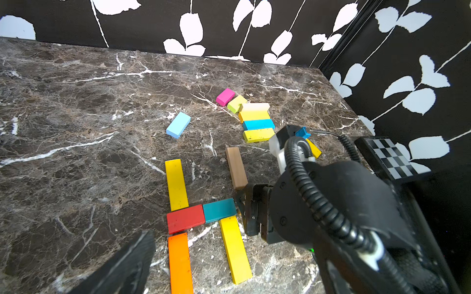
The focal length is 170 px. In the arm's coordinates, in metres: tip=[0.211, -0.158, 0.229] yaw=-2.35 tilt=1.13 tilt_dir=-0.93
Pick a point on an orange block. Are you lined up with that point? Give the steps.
Orange block: at (179, 252)
Going straight down, the gripper lands at: (190, 259)
Error right in the image ≈ -0.018 m
Error up in the image ≈ 0.008 m
Image right, in the arm's axes = (cos(yaw), sin(yaw)) = (cos(-2.35), sin(-2.35)) = (-0.703, -0.711)
Image up, in the arm's axes = (-sin(yaw), cos(yaw)) = (0.711, -0.703)
Move = error right · image right + error up · image up = -0.018 · (-0.703, -0.711) + 0.008 · (0.711, -0.703) = (0.018, 0.007) m
Target = tip + move = (0.211, -0.158) + (0.018, 0.007) = (0.229, -0.151) m
Distance to move = √(0.018² + 0.007²) = 0.019 m
Lined up (within 0.02 m)? 0.019 < 0.02, so yes
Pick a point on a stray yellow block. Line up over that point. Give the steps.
Stray yellow block: at (241, 272)
Going straight down, the gripper lands at: (190, 259)
Error right in the image ≈ 0.082 m
Error up in the image ≈ -0.015 m
Image right, in the arm's axes = (cos(yaw), sin(yaw)) = (cos(-2.35), sin(-2.35)) = (-0.703, -0.711)
Image up, in the arm's axes = (-sin(yaw), cos(yaw)) = (0.711, -0.703)
Move = error right · image right + error up · image up = 0.082 · (-0.703, -0.711) + (-0.015) · (0.711, -0.703) = (-0.068, -0.048) m
Target = tip + move = (0.211, -0.158) + (-0.068, -0.048) = (0.143, -0.206) m
Distance to move = √((-0.068)² + (-0.048)²) = 0.083 m
Lined up before the move (within 0.02 m)? 0.083 ≥ 0.02, so no
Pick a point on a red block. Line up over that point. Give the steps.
Red block: at (187, 217)
Going straight down, the gripper lands at: (190, 259)
Error right in the image ≈ -0.013 m
Error up in the image ≈ 0.055 m
Image right, in the arm's axes = (cos(yaw), sin(yaw)) = (cos(-2.35), sin(-2.35)) = (-0.703, -0.711)
Image up, in the arm's axes = (-sin(yaw), cos(yaw)) = (0.711, -0.703)
Move = error right · image right + error up · image up = -0.013 · (-0.703, -0.711) + 0.055 · (0.711, -0.703) = (0.048, -0.029) m
Target = tip + move = (0.211, -0.158) + (0.048, -0.029) = (0.259, -0.187) m
Distance to move = √(0.048² + (-0.029)²) = 0.056 m
Lined up before the move (within 0.02 m)? 0.056 ≥ 0.02, so no
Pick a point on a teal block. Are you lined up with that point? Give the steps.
Teal block: at (218, 210)
Going straight down, the gripper lands at: (190, 259)
Error right in the image ≈ 0.040 m
Error up in the image ≈ 0.070 m
Image right, in the arm's axes = (cos(yaw), sin(yaw)) = (cos(-2.35), sin(-2.35)) = (-0.703, -0.711)
Image up, in the arm's axes = (-sin(yaw), cos(yaw)) = (0.711, -0.703)
Move = error right · image right + error up · image up = 0.040 · (-0.703, -0.711) + 0.070 · (0.711, -0.703) = (0.022, -0.078) m
Target = tip + move = (0.211, -0.158) + (0.022, -0.078) = (0.233, -0.236) m
Distance to move = √(0.022² + (-0.078)²) = 0.081 m
Lined up (within 0.02 m)? 0.081 ≥ 0.02, so no
